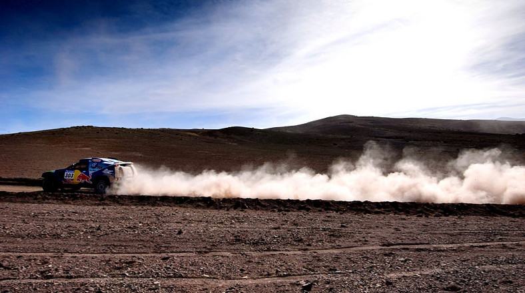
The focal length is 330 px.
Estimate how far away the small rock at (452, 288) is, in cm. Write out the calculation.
Edge pixels: (443, 289), (461, 289)
True size ≈ 31.1 cm
Apparent size = 461 − 443 = 18 px
Distance = focal length × true size ÷ apparent size = 330 × 31.1 ÷ 18 = 570.2 cm
